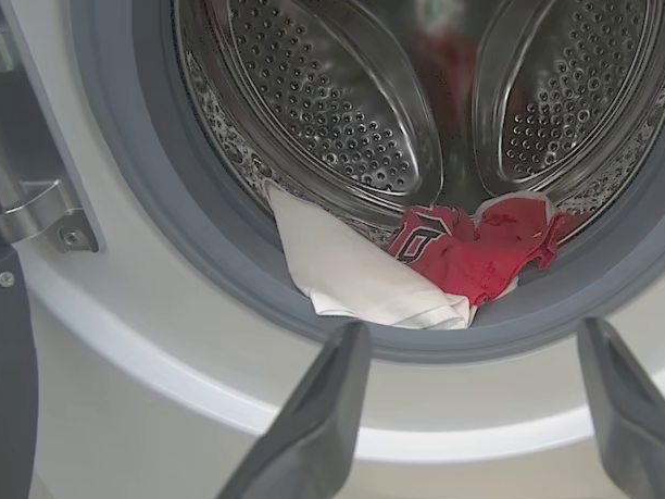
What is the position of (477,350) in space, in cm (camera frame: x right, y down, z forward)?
(7.2, 5.1, 26.2)

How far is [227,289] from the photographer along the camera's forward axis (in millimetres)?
321

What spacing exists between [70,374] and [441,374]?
21.2cm

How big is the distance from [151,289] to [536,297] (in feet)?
0.694

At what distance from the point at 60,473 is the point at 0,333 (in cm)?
16.5

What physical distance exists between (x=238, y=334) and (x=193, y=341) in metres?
0.027

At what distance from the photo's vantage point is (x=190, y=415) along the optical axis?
346 mm

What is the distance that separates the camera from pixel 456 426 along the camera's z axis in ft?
0.989

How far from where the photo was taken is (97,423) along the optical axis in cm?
36.0

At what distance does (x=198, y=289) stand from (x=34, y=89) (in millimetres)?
123

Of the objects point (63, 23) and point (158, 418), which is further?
point (158, 418)

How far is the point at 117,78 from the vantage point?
0.263m

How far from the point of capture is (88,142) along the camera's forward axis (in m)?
0.284

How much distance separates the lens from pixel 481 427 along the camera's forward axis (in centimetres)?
29.9

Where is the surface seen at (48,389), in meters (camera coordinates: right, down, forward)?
(-0.160, 0.081, 0.353)

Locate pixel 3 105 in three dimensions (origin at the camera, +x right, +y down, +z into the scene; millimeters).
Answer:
(-144, -64, 273)

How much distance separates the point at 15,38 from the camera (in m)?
0.257

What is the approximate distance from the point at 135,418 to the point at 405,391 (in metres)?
0.167

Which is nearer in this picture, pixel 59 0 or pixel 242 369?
pixel 59 0

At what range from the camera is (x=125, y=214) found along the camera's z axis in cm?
30.3

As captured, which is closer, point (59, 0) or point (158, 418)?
point (59, 0)
